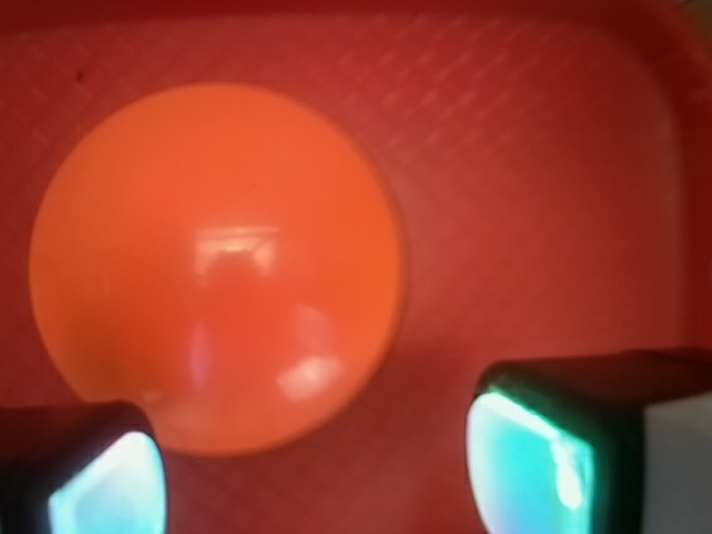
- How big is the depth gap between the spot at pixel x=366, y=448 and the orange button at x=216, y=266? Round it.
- about 4 centimeters
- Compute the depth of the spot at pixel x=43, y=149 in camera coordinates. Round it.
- about 9 centimeters
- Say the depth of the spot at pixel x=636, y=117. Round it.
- about 13 centimeters
